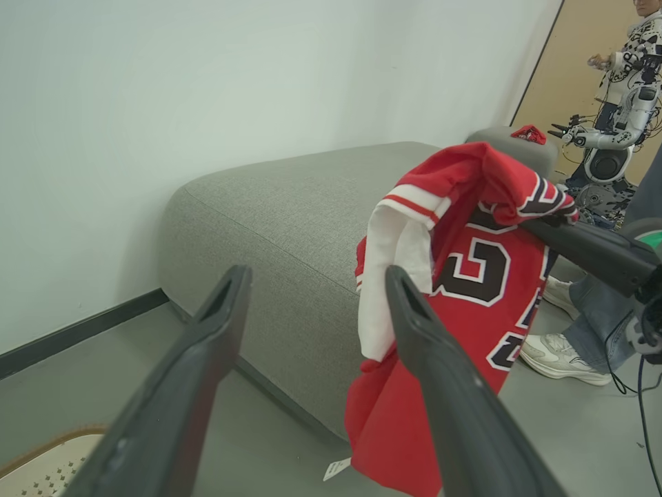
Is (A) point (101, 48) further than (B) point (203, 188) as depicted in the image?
No

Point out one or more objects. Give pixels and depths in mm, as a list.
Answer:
- hanging jersey (478,276): 206 mm

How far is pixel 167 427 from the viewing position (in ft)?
0.190

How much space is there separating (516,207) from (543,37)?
2.685 m

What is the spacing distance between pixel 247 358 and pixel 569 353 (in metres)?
0.791

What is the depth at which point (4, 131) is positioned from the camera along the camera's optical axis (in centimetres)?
39.6

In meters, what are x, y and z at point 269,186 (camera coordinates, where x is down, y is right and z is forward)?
(-0.111, -0.109, 0.591)

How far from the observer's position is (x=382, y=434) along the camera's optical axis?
8.10 inches

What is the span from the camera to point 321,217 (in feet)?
1.742

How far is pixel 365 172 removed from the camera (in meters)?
0.757

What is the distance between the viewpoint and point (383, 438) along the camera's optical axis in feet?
0.674

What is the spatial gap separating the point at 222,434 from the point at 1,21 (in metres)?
0.642

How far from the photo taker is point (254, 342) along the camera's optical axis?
1.685 feet

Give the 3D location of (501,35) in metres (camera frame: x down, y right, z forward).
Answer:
(-1.128, 0.904, 1.795)

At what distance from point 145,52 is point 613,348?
3.629 feet

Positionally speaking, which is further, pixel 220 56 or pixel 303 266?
pixel 220 56

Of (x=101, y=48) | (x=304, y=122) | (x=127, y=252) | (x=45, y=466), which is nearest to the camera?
(x=45, y=466)

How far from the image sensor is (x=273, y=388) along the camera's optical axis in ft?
1.774
